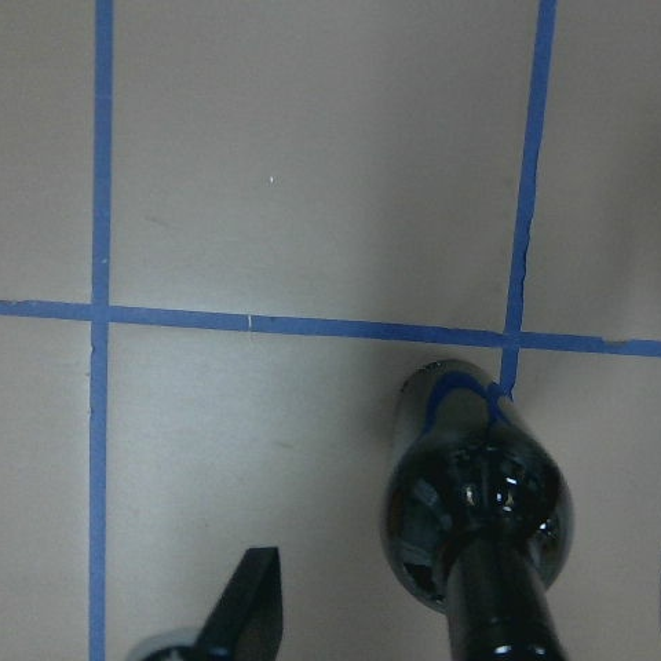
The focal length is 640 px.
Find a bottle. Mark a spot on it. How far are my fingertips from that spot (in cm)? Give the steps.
Where the fingertips would meet: pixel (467, 561), depth: about 16.0 cm
Bottle: pixel (477, 522), depth: about 20.5 cm
Forward = object depth - fingertip depth = 20.5 - 16.0 = 4.5 cm
Right of the fingertips: about 0.6 cm
Down from the fingertips: about 0.4 cm
Total distance = sqrt(forward^2 + right^2 + down^2) = sqrt(4.5^2 + 0.6^2 + 0.4^2) = 4.6 cm
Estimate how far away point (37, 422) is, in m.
0.379
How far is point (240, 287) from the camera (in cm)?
37.1
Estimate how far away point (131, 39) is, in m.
0.350
